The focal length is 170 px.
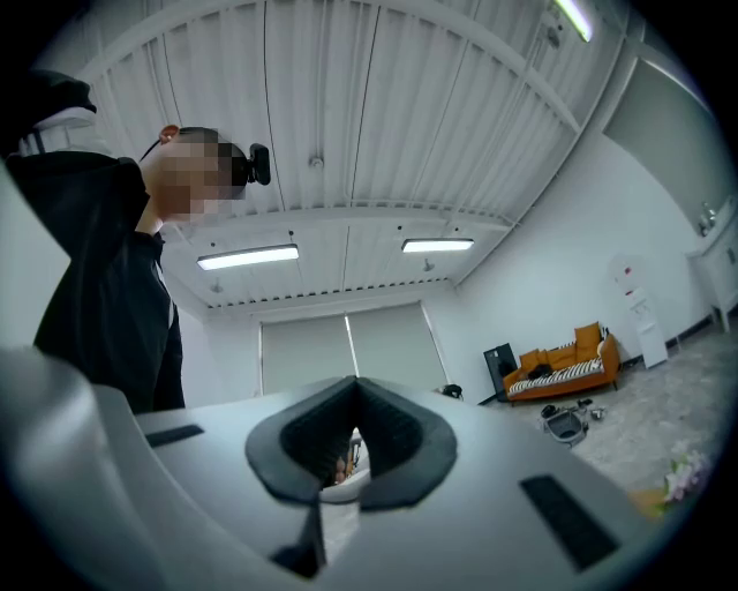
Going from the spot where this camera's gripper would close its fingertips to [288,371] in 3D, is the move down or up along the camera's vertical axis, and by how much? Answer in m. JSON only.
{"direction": "down", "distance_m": 1.322}

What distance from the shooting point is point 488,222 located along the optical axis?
2.220 m

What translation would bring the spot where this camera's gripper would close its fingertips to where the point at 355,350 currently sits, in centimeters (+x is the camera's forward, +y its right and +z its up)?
(313.8, -10.1, -100.5)

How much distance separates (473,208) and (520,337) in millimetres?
2433

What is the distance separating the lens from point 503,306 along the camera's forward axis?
9.349 ft

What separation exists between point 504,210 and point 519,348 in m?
2.446

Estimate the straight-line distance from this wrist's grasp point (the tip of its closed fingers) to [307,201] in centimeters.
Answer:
192.8

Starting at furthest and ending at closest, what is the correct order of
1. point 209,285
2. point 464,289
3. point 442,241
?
point 464,289
point 209,285
point 442,241

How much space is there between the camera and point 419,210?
1.985 metres

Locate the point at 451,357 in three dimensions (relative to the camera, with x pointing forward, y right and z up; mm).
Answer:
(3281, 1861, -1294)

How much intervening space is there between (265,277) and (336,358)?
1.869 m

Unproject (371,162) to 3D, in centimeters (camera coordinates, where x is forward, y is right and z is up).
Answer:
(140.8, 9.8, 123.7)

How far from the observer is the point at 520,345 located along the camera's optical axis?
8.201ft

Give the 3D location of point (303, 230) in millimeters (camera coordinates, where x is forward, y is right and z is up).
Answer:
(1966, -685, 767)

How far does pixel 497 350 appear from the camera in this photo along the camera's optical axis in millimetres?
2682

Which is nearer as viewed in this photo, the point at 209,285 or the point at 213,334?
the point at 209,285

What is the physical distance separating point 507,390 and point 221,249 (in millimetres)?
4670

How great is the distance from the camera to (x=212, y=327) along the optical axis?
285.4 centimetres

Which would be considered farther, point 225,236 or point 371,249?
point 371,249

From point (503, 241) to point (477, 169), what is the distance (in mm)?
1754

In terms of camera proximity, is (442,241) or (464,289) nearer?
(442,241)

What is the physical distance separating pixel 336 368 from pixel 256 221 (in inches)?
103.58

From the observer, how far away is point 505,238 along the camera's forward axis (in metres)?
2.608

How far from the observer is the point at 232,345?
279.6cm

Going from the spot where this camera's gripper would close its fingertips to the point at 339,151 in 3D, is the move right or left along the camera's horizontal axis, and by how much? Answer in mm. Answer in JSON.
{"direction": "left", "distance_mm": 182}

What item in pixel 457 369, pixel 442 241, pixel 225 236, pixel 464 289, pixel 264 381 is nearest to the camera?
pixel 225 236

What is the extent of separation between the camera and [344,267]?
2.795m
